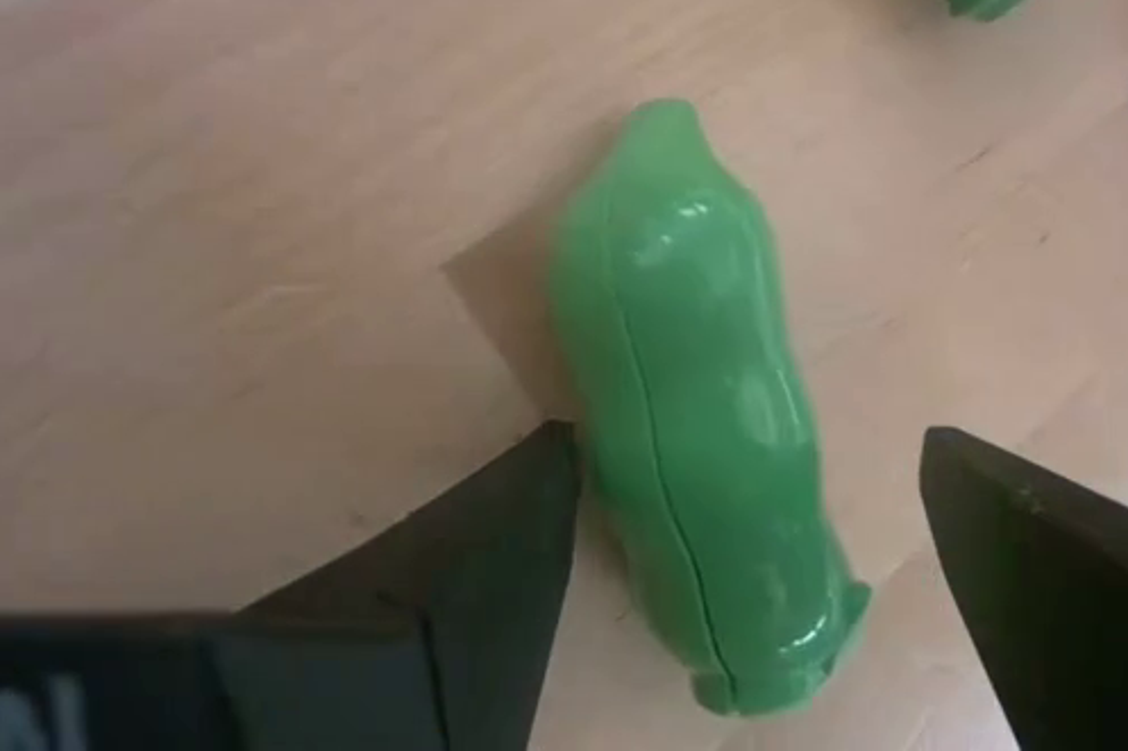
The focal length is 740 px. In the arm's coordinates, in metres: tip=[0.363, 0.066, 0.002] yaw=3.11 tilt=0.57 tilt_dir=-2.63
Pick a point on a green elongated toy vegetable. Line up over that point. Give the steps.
Green elongated toy vegetable: at (663, 266)
Where the gripper would land: (734, 462)
Offset right in the picture ≈ -0.021 m
Offset up in the picture ≈ 0.028 m
Picture right, in the arm's axes = (cos(yaw), sin(yaw)) = (cos(3.11), sin(3.11)) = (-1.000, 0.032)
Picture up, in the arm's axes = (-sin(yaw), cos(yaw)) = (-0.032, -1.000)
Move = offset right · picture right + offset up · picture up = -0.021 · (-1.000, 0.032) + 0.028 · (-0.032, -1.000) = (0.020, -0.029) m
New position = tip + move = (0.363, 0.066) + (0.020, -0.029) = (0.383, 0.037) m
Distance to move = √(0.020² + (-0.029)²) = 0.035 m
Lined up before moving (within 0.02 m)? 0.035 ≥ 0.02, so no
